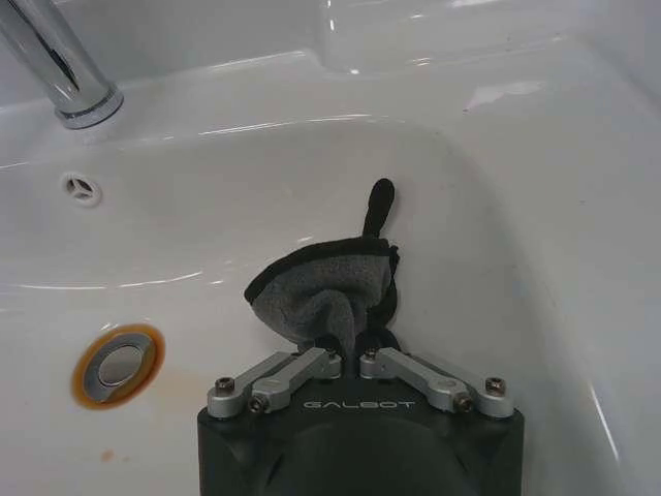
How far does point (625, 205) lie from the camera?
0.164 m

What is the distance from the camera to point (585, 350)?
133 mm

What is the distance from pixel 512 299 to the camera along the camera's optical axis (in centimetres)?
15.5

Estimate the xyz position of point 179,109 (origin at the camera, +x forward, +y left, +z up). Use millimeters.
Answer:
(297, 108, 105)

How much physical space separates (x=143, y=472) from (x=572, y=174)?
0.977 ft

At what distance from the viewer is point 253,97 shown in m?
0.289

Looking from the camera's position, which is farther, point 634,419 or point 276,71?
point 276,71

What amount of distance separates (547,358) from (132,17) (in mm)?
349

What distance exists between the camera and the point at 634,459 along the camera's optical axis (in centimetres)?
10.9

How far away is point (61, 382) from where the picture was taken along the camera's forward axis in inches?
12.23

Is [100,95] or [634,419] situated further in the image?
[100,95]

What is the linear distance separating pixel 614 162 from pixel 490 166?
5.2 cm

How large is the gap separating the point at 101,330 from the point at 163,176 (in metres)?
0.146

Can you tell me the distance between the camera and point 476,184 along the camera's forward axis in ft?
0.635

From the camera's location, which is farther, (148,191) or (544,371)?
(148,191)

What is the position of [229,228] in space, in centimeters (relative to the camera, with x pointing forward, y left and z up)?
(30.8, 7.3, 1.7)

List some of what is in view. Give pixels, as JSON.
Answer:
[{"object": "towel", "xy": [325, 290]}]

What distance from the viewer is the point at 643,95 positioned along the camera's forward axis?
0.199m
